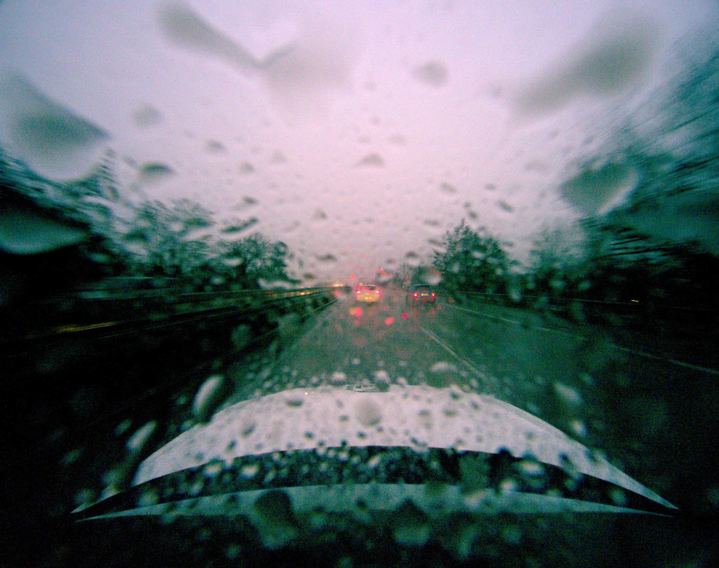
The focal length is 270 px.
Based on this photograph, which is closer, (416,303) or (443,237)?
(416,303)

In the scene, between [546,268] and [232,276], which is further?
[232,276]

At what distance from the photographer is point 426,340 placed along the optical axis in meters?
7.09

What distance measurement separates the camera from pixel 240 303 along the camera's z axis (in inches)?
338

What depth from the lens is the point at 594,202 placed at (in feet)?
45.4

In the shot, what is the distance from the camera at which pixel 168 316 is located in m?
6.06

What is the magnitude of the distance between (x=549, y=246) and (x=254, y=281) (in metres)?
49.0

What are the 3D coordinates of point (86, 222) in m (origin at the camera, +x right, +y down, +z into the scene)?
(-18.65, -4.00, 18.04)

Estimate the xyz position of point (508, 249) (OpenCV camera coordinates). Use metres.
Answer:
(16.45, -3.70, 30.82)

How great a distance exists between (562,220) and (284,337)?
87.0ft

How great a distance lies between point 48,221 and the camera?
20660 millimetres

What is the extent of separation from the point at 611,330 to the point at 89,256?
30938 millimetres

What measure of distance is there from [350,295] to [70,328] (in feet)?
47.6

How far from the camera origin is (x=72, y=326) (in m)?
3.92

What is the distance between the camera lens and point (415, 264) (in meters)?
17.6

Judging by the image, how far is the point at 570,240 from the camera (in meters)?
18.6

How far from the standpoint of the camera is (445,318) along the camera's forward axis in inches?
679

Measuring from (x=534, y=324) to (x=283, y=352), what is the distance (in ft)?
28.2

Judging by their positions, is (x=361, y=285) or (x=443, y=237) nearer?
(x=361, y=285)

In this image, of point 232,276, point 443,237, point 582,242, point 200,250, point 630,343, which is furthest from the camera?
point 443,237

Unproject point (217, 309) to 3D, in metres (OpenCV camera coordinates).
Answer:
(-4.00, 0.73, 7.30)

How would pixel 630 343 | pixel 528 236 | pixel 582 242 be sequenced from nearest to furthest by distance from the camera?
1. pixel 630 343
2. pixel 582 242
3. pixel 528 236

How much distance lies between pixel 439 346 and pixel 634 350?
13.7 feet
